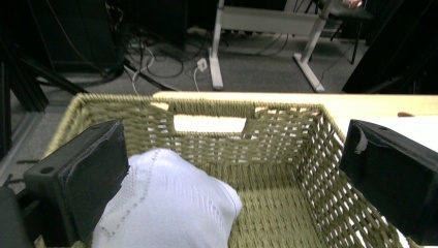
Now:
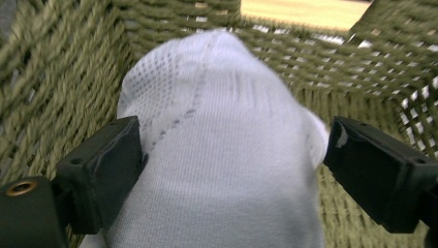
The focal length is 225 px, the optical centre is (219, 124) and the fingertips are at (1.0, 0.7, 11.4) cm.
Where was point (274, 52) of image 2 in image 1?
[202, 147]
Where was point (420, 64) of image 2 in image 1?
[292, 143]
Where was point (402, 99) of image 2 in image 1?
[295, 164]
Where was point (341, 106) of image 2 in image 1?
[257, 174]
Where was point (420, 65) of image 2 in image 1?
[292, 143]
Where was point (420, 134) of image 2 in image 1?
[307, 186]
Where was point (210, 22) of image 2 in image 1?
[158, 136]
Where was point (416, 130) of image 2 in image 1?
[305, 184]
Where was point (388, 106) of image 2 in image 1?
[289, 169]
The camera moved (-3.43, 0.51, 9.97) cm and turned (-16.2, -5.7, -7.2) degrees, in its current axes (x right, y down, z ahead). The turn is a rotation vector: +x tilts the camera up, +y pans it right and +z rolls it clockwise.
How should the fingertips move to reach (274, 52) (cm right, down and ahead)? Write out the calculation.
Same point in image 1: (202, 147)
Lens distortion: small
With the camera's turn undone = (202, 147) rotated by (16.2, 5.7, 7.2) degrees = (226, 82)
Parallax in x = 226 - 274 = -48 px
Pixels from centre = 226 - 219 = 7 px
Depth = (focal length * move right - pixels from centre * move ahead) / parallax = (225 * (-3.43) - 7 * 9.97) / (-48) = (-771.75 - 69.79) / (-48) = -841.54 / (-48) = 17.5 cm
Right of the camera = (x - centre x) * depth / focal length = (274 - 219) * 17.5 / 225 = 4.3 cm
Down from the camera = (y - centre y) * depth / focal length = (52 - 124) * 17.5 / 225 = -5.6 cm
Offset = (right, down, depth) - fingertips = (4.3, -5.6, 17.5) - (1.0, 0.7, 11.4) = (3.3, -6.3, 6.1) cm
Would the fingertips close on that exact spot? no
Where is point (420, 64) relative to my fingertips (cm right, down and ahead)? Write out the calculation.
Same point in image 1: (292, 143)
Lens distortion: small
With the camera's turn undone = (292, 143) rotated by (16.2, 5.7, 7.2) degrees = (320, 89)
Parallax in x = 320 - 420 = -100 px
Pixels from centre = 320 - 219 = 101 px
Depth = (focal length * move right - pixels from centre * move ahead) / parallax = (225 * (-3.43) - 101 * 9.97) / (-100) = (-771.75 - 1006.97) / (-100) = -1778.72 / (-100) = 17.8 cm
Right of the camera ~ 16.2 cm
Down from the camera ~ -4.8 cm
Offset = (right, down, depth) - fingertips = (16.2, -4.8, 17.8) - (1.0, 0.7, 11.4) = (15.2, -5.5, 6.4) cm
Would the fingertips close on that exact spot? no
